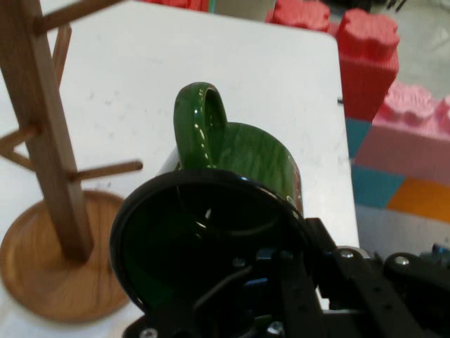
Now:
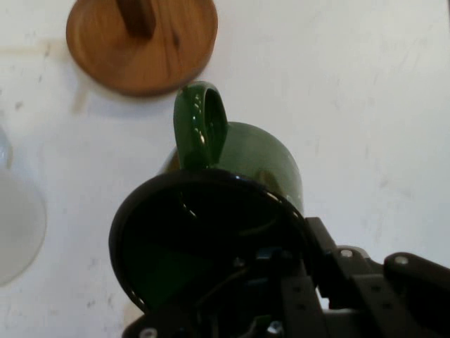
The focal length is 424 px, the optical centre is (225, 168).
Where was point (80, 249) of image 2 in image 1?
out of view
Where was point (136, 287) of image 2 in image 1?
on the gripper
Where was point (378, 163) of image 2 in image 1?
out of view
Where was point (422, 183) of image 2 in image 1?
out of view
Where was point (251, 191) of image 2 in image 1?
moved
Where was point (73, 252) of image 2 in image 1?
out of view
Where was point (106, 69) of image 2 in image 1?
[31, 296]
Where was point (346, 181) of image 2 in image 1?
out of view
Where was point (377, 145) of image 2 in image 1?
out of view
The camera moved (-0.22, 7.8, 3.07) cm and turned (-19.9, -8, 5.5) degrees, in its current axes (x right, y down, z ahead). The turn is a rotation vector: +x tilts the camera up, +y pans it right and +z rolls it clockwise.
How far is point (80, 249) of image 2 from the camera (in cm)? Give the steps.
Same point in image 1: out of view, so can't triangulate
Depth ≈ 35.4 cm
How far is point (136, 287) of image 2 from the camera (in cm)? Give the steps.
Same point in image 1: it moves with the camera, so can't triangulate
Depth ≈ 18.4 cm
